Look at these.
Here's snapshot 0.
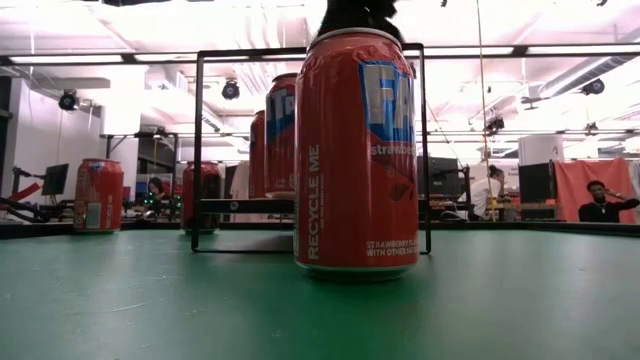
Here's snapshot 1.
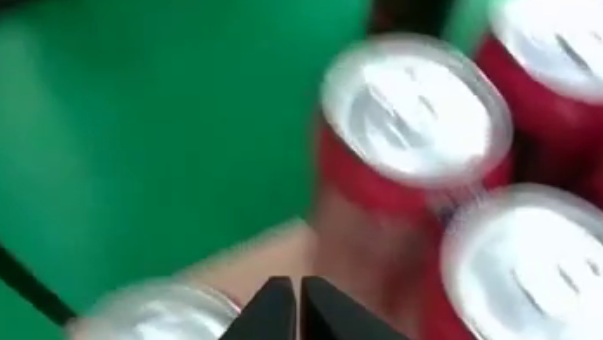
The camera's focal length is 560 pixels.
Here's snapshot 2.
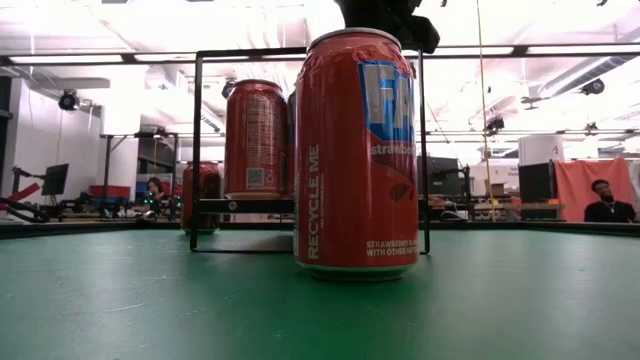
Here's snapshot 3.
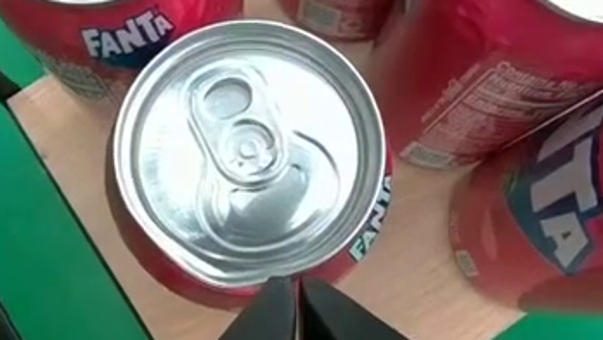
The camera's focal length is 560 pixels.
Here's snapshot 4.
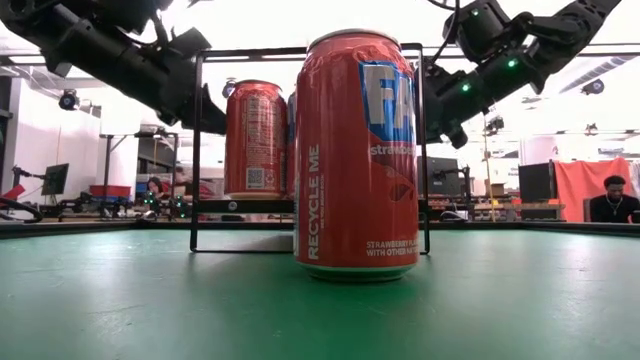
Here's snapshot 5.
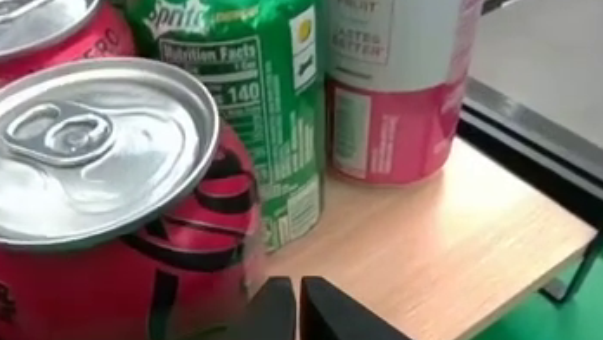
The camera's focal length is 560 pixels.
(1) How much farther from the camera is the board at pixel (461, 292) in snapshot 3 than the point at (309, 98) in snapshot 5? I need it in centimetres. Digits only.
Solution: 4.3
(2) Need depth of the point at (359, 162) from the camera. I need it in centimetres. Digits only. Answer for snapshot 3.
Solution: 11.9
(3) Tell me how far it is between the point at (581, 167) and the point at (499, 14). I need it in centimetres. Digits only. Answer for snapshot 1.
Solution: 6.1
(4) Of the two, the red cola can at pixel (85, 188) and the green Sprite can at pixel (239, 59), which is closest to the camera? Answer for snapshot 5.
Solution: red cola can
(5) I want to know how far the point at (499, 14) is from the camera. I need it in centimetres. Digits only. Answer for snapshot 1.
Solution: 21.0
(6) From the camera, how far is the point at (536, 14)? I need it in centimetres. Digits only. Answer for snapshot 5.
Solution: 217.9
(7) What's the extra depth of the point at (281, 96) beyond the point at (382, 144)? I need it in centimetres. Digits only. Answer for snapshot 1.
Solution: 22.1
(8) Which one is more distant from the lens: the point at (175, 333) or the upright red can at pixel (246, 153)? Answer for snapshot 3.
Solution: point at (175, 333)
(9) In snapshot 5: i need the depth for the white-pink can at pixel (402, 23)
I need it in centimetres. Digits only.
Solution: 20.2
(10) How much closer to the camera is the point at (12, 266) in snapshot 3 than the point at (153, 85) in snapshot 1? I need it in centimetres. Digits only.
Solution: 14.9
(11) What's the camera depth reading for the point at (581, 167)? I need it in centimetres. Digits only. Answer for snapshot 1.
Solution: 20.7
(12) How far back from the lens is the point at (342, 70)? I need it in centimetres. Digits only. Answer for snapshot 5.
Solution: 22.3
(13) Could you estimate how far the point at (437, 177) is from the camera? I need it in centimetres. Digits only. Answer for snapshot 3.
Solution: 24.1
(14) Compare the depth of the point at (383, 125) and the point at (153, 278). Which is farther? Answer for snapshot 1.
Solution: point at (153, 278)
